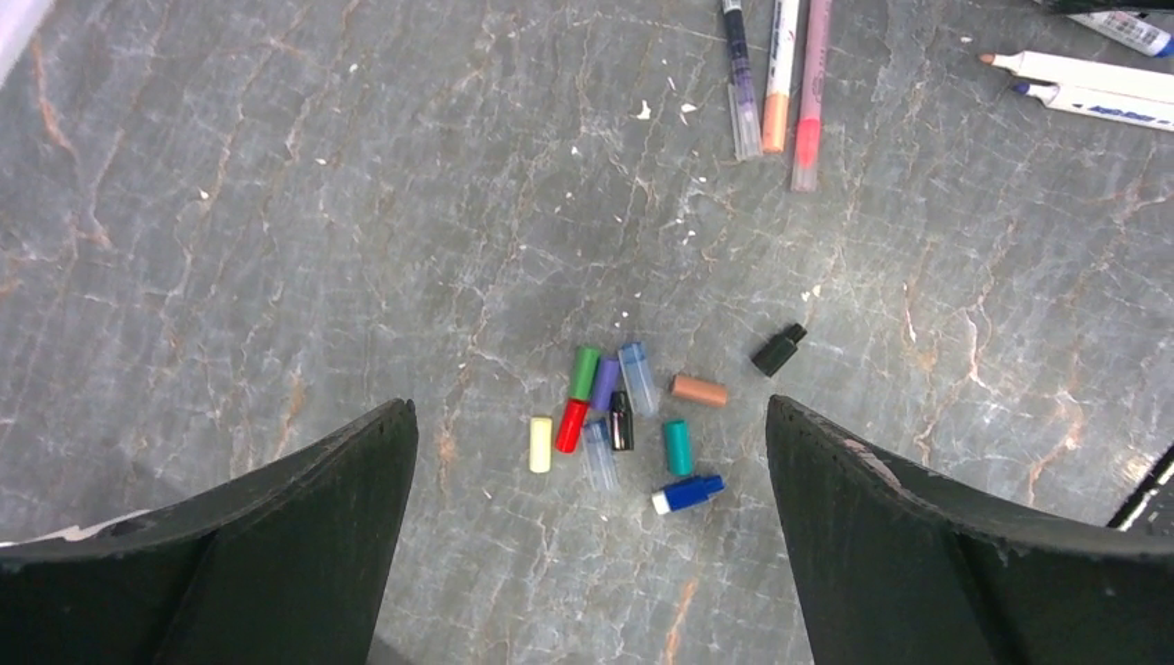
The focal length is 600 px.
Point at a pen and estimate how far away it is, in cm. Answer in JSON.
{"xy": [784, 28], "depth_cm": 33.0}
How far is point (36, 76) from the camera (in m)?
0.377
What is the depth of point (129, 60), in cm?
37.2
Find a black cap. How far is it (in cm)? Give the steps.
Pixel: (780, 347)
Edge pixels: (759, 369), (802, 326)
Size in the image = √((802 - 759)² + (369 - 326)²) = 61 px
True size ≈ 3.4 cm
Depth = focal length · true size / size in the image = 600 · 3.4 / 61 = 33.4 cm
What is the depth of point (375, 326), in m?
0.364
